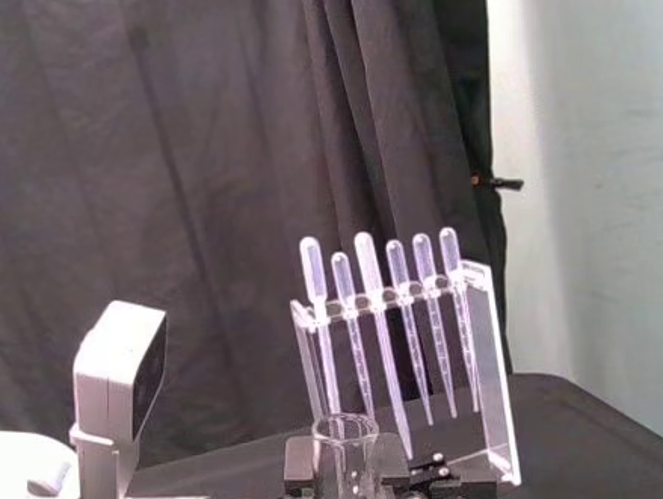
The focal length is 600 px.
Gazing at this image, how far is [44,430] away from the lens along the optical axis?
1.23 meters

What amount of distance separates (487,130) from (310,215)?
14.11 inches

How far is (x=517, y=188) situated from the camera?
114.8 cm

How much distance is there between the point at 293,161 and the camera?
106.3cm

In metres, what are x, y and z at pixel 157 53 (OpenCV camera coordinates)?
(-0.322, -0.363, 1.084)

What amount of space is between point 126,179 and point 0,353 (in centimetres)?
46.6

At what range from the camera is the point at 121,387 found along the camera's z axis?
21.2 centimetres

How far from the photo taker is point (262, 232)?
1.12 m

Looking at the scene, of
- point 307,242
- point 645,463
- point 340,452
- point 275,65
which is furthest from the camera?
point 275,65

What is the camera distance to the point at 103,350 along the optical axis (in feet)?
0.71

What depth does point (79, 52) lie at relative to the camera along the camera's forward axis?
1093mm

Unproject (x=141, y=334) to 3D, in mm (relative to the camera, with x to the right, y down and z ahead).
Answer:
(-74, 33, 227)

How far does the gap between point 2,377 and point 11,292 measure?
0.19 meters

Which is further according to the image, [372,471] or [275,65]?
[275,65]

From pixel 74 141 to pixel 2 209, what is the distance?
0.691ft

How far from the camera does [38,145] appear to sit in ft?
3.70

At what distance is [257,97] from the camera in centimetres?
108.5

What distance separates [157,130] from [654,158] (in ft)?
2.73

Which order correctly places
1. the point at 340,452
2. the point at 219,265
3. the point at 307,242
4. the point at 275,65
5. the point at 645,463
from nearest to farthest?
the point at 340,452
the point at 307,242
the point at 645,463
the point at 275,65
the point at 219,265

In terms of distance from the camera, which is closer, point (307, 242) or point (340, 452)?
point (340, 452)

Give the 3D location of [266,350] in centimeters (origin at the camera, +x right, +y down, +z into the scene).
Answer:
(-12.8, 19.6, 116.0)

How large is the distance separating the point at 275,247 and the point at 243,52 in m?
0.36

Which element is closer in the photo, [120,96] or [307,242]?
[307,242]
